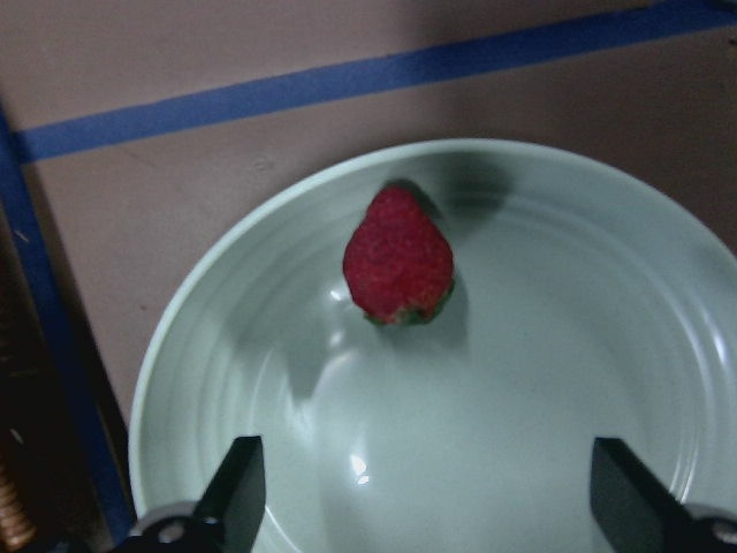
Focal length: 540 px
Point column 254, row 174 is 0.0 inches above the work surface.
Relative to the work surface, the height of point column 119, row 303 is 0.0 inches.
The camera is 6.7 inches above the work surface.
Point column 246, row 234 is 0.9 inches above the work surface.
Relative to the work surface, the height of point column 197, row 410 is 0.6 inches.
